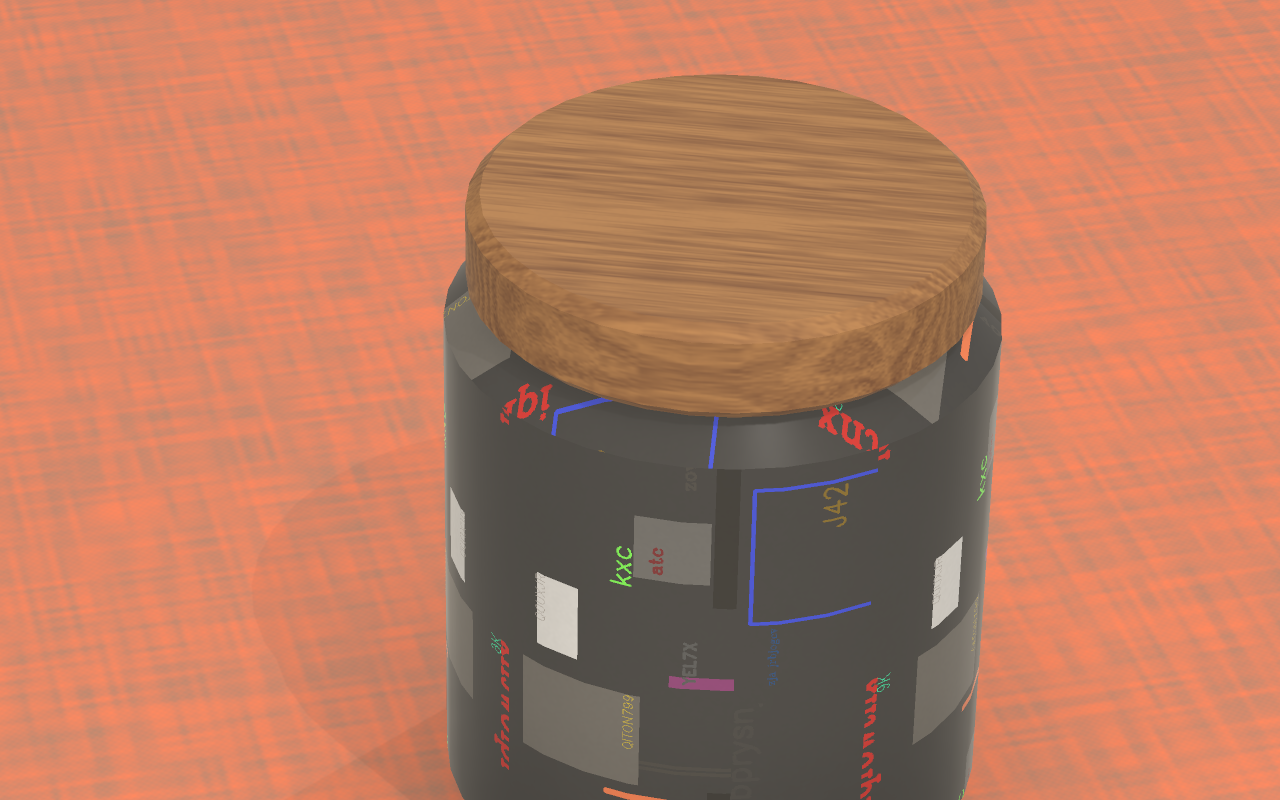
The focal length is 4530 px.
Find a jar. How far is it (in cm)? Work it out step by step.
Pixel: (718, 451)
Endpoints: (444, 437), (994, 437)
Size in the image = 994 - 444 = 550 px
Physical size: about 7.8 cm
Distance = focal length * physical size / size in the image = 4530 * 7.8 / 550 = 64.2 cm
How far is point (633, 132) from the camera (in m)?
0.649
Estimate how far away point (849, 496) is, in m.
0.620
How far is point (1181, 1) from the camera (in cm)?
90.5
